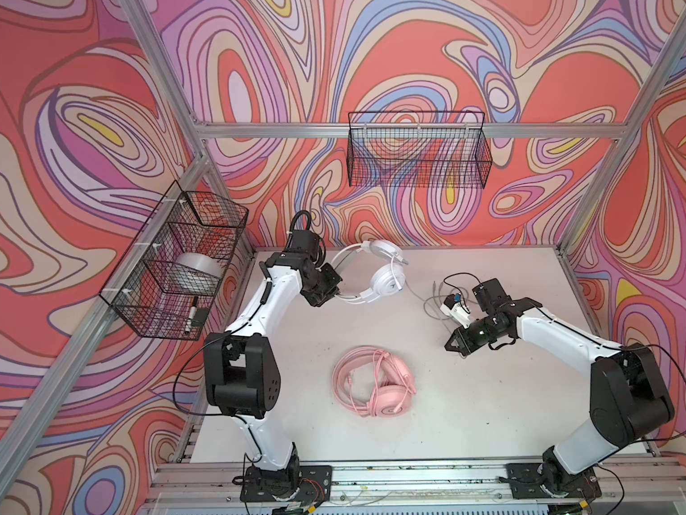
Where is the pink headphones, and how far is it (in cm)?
(392, 394), 79.1 cm
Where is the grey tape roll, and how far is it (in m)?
(198, 273), 0.707 m
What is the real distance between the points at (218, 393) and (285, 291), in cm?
19.3
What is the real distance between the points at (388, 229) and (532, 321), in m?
0.718
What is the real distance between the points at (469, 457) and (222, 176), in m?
1.071
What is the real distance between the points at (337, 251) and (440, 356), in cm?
42.4
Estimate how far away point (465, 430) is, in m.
0.825
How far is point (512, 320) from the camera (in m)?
0.653
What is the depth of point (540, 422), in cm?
83.4
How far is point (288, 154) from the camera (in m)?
1.002
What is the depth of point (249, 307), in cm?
54.1
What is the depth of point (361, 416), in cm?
82.0
